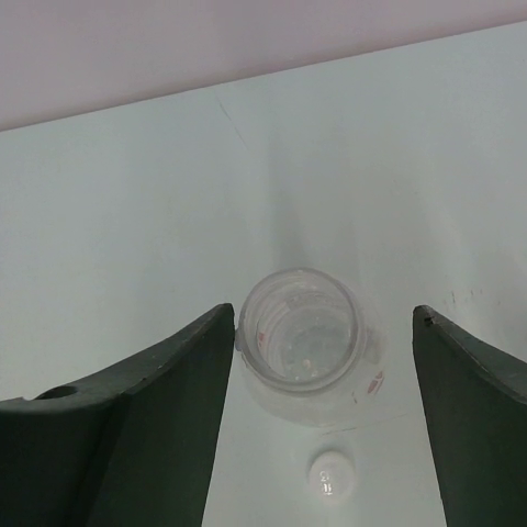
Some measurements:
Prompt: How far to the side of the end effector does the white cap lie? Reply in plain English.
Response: In the left-right direction, the white cap is displaced from the claw by 0.2 inches to the right.

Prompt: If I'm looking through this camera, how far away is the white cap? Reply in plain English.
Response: From the look of it, the white cap is 11.6 inches from the camera.

